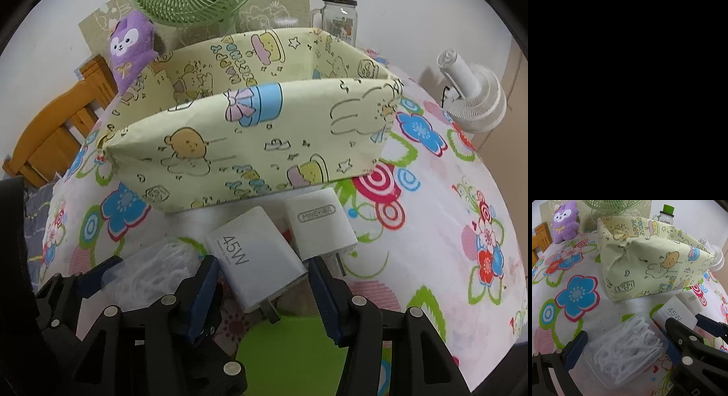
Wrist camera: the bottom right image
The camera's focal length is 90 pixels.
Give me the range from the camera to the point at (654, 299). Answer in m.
about 0.151 meters
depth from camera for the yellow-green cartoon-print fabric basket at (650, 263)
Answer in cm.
about 8.5 centimeters
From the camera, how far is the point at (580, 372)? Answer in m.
about 0.076 meters
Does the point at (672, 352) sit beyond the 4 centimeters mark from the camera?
yep
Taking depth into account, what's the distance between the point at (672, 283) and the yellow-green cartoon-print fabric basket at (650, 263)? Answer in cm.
about 6.9 centimeters
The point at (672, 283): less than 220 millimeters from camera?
yep
